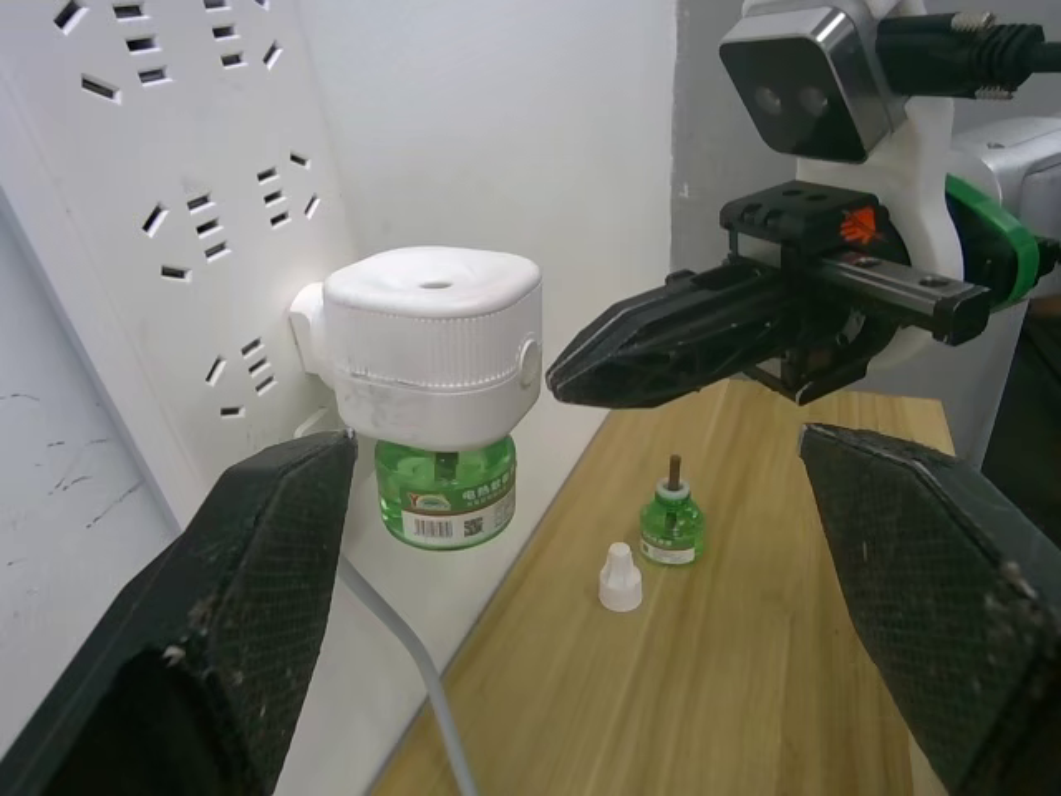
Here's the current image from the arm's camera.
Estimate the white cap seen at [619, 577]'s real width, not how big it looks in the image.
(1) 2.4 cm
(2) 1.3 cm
1
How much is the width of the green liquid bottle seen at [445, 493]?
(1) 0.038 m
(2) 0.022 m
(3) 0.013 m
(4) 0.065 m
1
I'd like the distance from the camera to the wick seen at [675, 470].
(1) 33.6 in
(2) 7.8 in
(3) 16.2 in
3
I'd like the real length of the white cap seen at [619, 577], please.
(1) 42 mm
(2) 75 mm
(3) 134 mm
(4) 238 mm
1
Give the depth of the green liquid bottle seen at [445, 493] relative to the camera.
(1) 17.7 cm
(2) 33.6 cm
1
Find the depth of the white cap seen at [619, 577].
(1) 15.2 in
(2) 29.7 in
1
